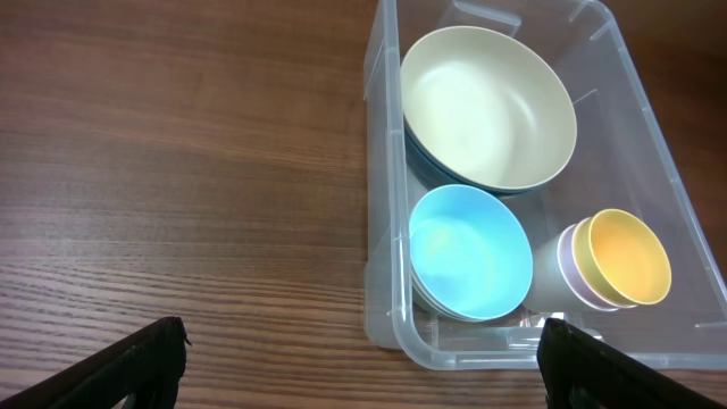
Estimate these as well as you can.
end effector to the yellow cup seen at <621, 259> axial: 179 millimetres
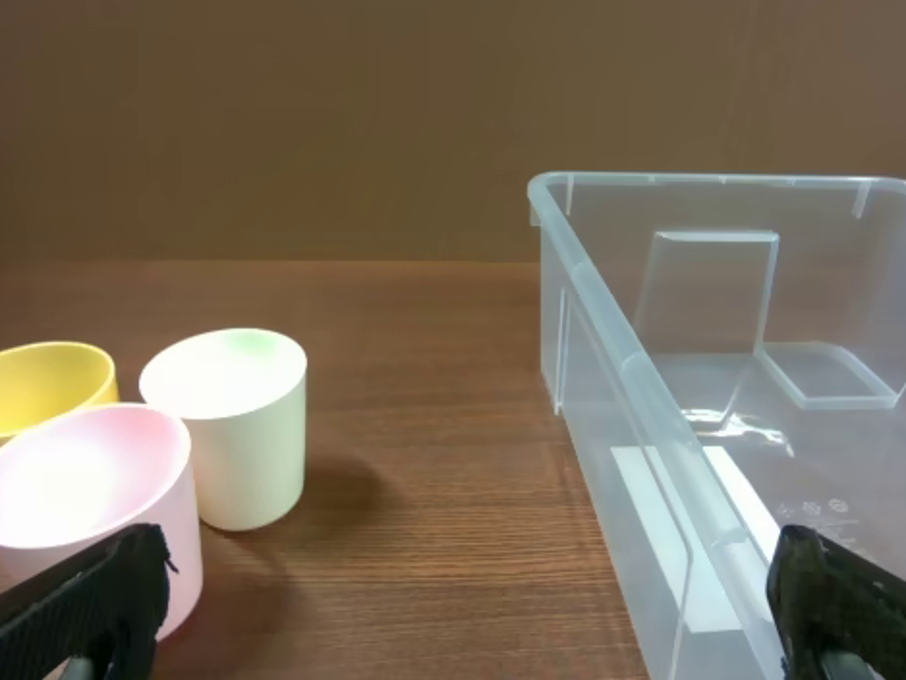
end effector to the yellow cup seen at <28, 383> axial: 200 millimetres
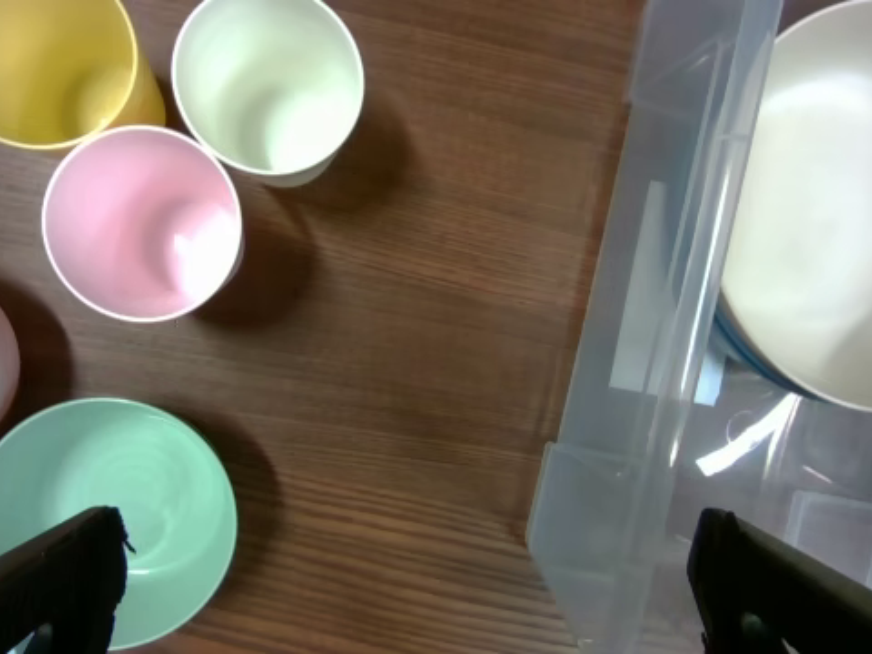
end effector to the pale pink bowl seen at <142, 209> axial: 225 millimetres
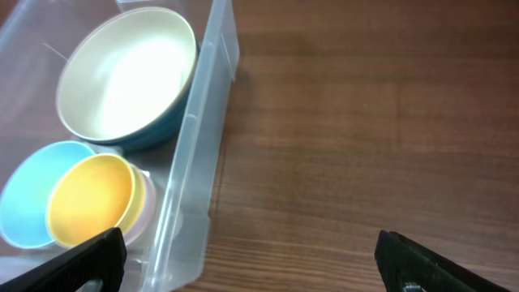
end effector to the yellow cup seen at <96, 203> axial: 108 millimetres
